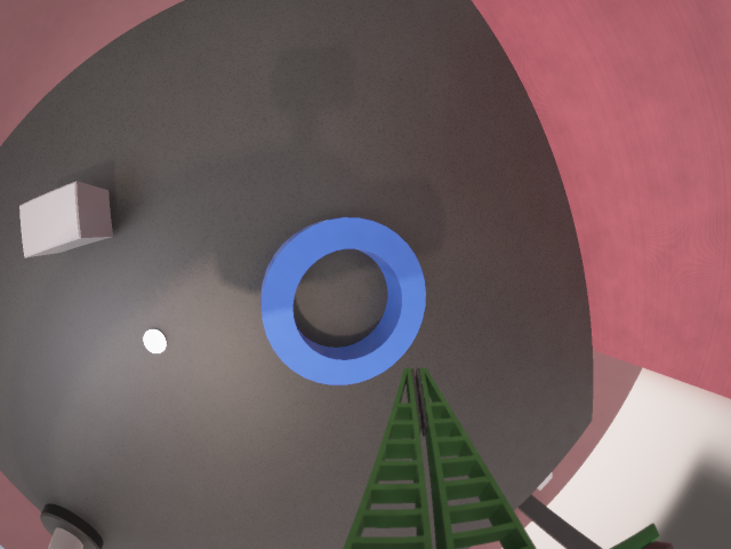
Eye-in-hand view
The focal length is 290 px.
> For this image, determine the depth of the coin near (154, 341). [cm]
That's 16.4 centimeters.
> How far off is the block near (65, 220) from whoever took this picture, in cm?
That's 9.8 centimeters.
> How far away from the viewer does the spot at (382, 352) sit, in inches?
It's roughly 8.0 inches from the lens.
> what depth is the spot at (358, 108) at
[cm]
Estimated at 19.6 centimeters.
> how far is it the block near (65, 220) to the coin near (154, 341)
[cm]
Close to 10.3 centimeters.
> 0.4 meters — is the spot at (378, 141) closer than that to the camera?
Yes.
